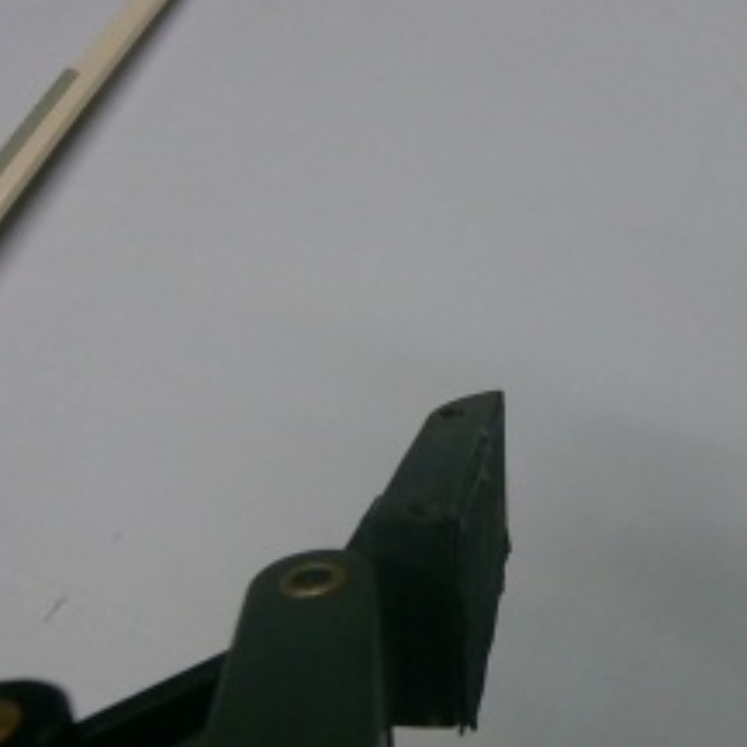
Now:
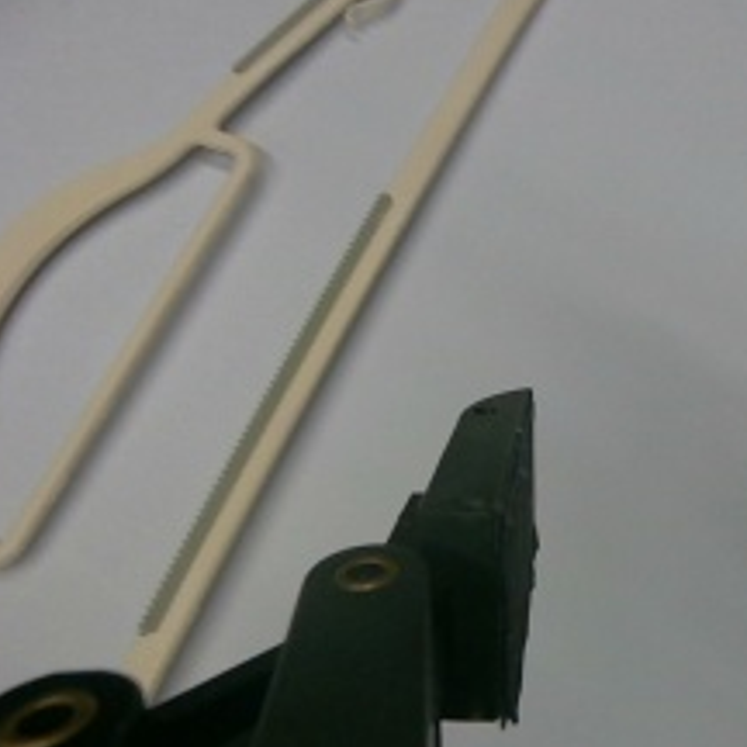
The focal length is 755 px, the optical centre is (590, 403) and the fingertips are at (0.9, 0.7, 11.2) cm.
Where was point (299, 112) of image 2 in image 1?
out of view
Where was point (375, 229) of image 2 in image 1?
[60, 96]
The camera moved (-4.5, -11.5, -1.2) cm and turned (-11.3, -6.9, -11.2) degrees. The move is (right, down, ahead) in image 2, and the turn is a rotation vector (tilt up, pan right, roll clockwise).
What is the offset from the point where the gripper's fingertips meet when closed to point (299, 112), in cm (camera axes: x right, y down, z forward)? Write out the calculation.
In image 1: out of view, so can't triangulate
Depth: about 26.9 cm
Right of the camera: about -10.5 cm
Down from the camera: about -10.5 cm
From the fingertips = (right, down, depth) - fingertips = (-10.5, -10.5, 26.9) - (0.9, 0.7, 11.2) = (-11.4, -11.2, 15.7) cm
Between the fingers? no
